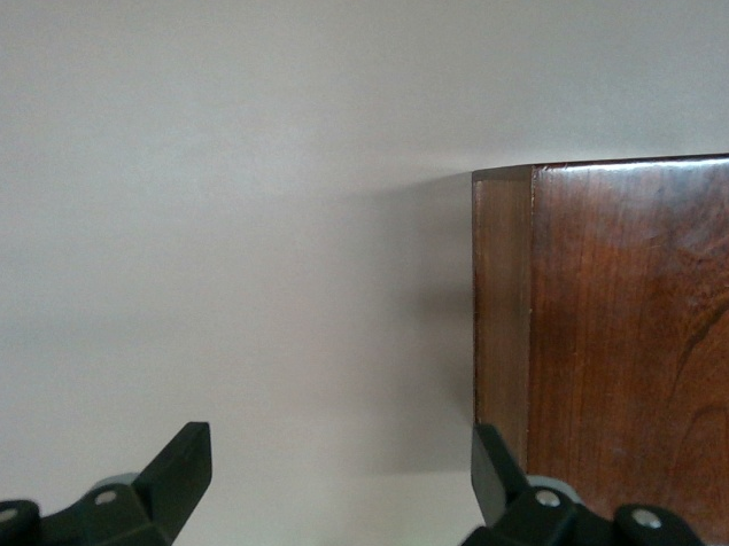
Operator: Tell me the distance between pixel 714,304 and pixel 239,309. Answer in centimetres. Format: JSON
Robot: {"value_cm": 49.8}
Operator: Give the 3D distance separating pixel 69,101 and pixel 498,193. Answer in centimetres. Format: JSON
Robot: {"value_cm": 51.1}
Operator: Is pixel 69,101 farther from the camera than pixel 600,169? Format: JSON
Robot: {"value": true}
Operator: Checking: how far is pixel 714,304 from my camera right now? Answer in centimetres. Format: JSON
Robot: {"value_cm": 34.8}
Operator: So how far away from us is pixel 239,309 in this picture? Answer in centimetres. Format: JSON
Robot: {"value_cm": 57.8}
